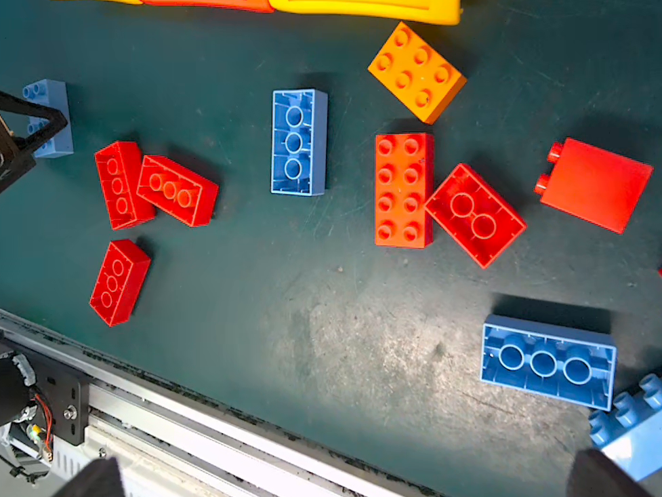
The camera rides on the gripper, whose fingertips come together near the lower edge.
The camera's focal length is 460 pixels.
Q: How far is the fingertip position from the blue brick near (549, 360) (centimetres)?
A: 19.3 centimetres
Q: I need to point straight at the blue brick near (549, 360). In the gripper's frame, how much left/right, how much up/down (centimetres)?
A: 12.2 centimetres right; 8.4 centimetres down
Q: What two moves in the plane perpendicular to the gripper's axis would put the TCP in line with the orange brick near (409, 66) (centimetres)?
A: 5.1 centimetres right; 4.4 centimetres up
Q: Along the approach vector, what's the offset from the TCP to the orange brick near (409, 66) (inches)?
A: 8.4 inches
